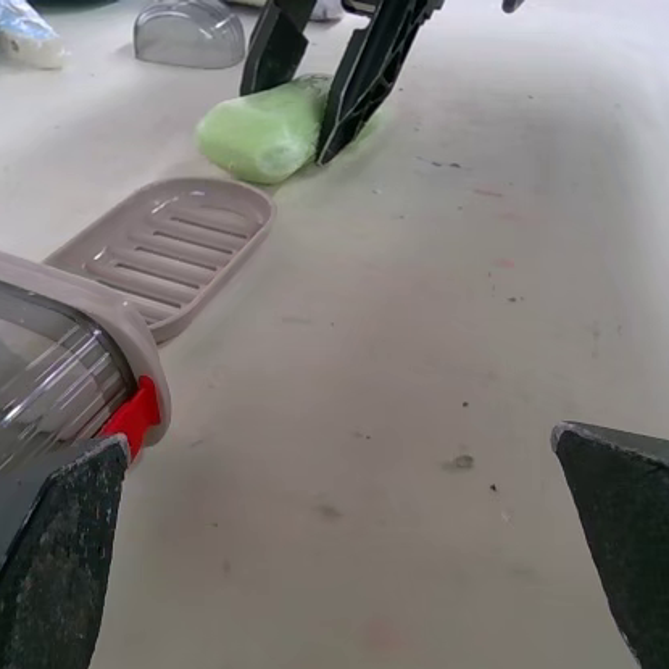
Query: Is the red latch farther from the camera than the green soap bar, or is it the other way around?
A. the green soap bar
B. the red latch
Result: A
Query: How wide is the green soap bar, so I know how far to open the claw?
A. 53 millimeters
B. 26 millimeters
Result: A
